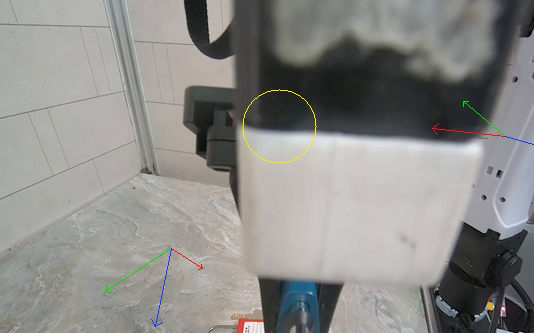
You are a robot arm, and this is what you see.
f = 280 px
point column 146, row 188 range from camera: 0.76 m
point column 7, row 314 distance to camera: 0.41 m
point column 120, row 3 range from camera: 0.75 m
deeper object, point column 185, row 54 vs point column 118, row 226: Point column 185, row 54
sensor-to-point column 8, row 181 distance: 0.57 m
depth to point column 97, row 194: 0.75 m
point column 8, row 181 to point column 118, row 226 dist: 0.20 m
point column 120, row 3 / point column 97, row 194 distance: 0.43 m
